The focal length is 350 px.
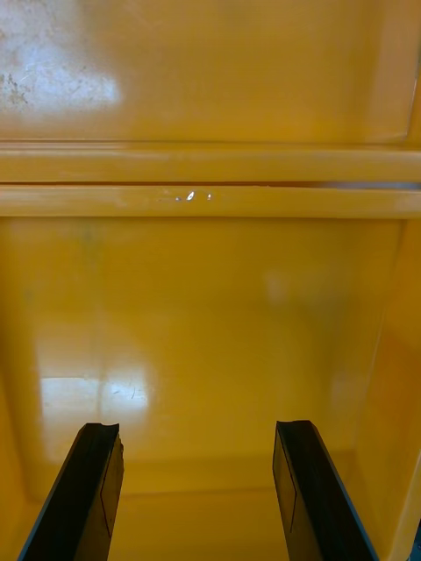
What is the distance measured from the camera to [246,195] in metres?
0.169

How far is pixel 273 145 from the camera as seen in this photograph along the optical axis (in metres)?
0.220

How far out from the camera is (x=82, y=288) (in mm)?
249

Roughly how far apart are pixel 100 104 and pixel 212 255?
0.395ft

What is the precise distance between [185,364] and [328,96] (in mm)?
215

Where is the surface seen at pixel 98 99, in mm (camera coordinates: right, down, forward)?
(-63, -105, 208)

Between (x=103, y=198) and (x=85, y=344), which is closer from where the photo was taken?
(x=103, y=198)

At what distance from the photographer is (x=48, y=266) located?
0.794 feet

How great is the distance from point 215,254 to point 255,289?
42mm

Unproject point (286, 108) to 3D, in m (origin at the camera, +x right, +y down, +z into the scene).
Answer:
(0.053, -0.103, 0.216)

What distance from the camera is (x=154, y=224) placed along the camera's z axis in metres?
0.236

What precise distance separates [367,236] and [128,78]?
0.193 meters

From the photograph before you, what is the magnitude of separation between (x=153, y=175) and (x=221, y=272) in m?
0.106

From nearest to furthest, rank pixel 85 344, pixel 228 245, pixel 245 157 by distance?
pixel 245 157
pixel 228 245
pixel 85 344

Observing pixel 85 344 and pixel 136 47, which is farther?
pixel 85 344

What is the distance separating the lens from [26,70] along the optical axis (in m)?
0.201

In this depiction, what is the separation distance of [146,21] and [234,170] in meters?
0.111

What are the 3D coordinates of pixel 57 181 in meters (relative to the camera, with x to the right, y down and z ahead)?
(-0.068, -0.043, 0.162)

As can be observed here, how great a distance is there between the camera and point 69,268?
24.3cm

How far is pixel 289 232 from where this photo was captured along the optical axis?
245mm

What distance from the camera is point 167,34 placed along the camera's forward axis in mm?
199

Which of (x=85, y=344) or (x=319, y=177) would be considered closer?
(x=319, y=177)

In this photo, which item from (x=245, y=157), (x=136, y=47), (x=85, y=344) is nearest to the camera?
(x=245, y=157)
